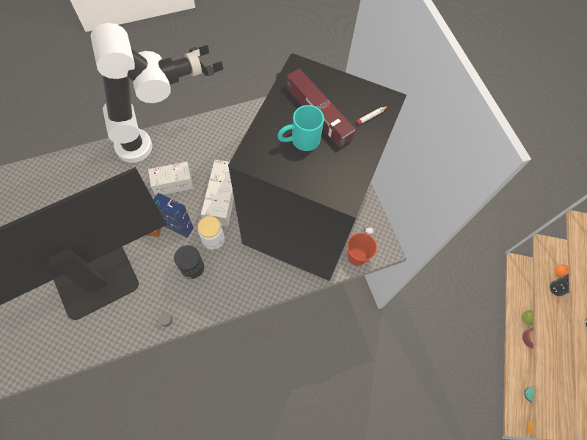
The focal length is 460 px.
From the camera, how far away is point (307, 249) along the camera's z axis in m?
1.28

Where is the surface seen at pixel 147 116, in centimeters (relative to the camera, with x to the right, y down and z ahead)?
(-84.4, -59.9, 267.3)

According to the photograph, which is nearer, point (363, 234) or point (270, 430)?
point (363, 234)

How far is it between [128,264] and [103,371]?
95.1 centimetres

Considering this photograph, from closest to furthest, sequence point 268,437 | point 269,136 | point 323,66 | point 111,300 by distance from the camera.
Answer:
point 269,136, point 323,66, point 111,300, point 268,437

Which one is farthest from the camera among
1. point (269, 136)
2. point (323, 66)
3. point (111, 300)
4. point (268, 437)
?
point (268, 437)

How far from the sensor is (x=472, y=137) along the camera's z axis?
1.11 meters

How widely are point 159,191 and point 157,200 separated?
0.18m

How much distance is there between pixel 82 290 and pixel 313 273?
70.3 centimetres

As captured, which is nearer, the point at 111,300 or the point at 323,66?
the point at 323,66

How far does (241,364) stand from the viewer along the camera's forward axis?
215.8 centimetres

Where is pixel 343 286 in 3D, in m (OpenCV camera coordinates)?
(0.252, 0.333, 2.326)

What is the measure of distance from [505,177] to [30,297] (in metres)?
1.36

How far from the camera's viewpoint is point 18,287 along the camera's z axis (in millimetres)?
1207

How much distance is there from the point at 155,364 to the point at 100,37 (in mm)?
1496

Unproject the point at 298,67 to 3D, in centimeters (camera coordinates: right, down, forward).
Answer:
(1.2, -37.6, 114.5)

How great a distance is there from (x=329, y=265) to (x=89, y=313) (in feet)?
2.38

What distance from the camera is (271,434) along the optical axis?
2048 mm

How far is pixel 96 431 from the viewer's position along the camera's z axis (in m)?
2.02

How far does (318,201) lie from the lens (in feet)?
3.29

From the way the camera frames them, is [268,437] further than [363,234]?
Yes

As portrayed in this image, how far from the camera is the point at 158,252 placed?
4.810ft

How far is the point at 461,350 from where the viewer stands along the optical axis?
7.303 ft
